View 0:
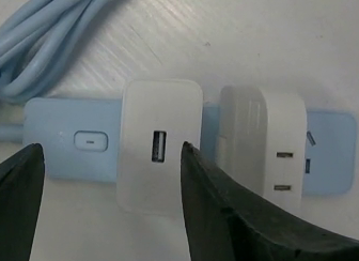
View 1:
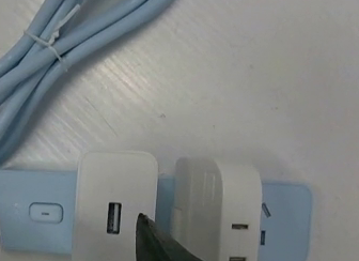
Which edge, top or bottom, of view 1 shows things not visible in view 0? Top.
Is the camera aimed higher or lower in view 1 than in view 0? Higher.
